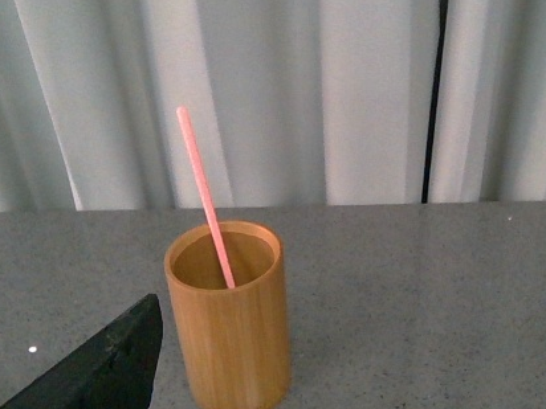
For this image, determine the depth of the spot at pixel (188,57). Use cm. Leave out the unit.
56.2
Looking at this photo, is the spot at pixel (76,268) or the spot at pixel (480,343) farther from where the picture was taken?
spot at pixel (76,268)
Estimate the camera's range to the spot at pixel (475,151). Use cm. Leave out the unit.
61.9
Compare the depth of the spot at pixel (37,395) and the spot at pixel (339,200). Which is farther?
spot at pixel (339,200)
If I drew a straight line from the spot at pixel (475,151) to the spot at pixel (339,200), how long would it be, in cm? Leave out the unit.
17.8
